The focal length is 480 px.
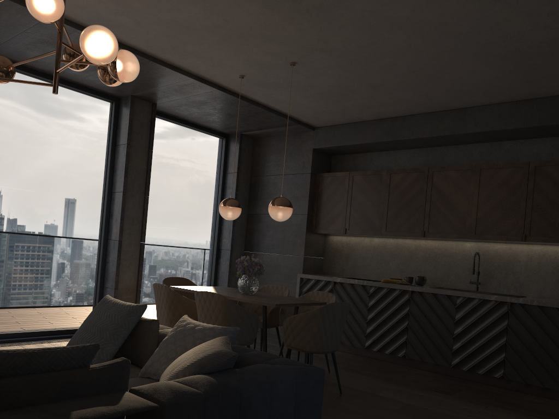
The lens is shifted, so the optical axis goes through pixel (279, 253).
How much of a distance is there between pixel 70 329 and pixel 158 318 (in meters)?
1.90

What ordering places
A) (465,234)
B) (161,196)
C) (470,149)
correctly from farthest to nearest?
(161,196) → (470,149) → (465,234)

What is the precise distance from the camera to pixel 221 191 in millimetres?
7532

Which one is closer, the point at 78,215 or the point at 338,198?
the point at 78,215

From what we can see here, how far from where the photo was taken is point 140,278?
6199 mm

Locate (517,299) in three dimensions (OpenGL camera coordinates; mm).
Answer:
(2445, -469, -4957)

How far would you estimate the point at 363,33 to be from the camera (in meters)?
3.95

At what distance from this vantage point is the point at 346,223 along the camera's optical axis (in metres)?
6.63

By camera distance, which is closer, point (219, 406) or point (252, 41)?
point (219, 406)

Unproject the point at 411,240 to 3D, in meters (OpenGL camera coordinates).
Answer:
(1.74, 0.17, -6.38)

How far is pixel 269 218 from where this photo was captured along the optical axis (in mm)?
7366

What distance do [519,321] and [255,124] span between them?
4225 mm

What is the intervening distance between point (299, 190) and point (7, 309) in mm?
4012

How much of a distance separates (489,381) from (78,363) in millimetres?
4518

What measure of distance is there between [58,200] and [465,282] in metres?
4.96

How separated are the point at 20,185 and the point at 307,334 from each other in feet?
11.9

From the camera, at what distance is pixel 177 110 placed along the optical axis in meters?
6.45

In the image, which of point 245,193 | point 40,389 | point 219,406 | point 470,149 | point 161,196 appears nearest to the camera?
point 40,389

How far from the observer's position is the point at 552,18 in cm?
348

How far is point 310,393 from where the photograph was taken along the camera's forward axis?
101 inches

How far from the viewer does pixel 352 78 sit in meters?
4.93

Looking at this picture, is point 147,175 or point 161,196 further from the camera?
point 161,196

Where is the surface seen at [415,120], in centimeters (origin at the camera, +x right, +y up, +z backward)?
(167, 163, -591)
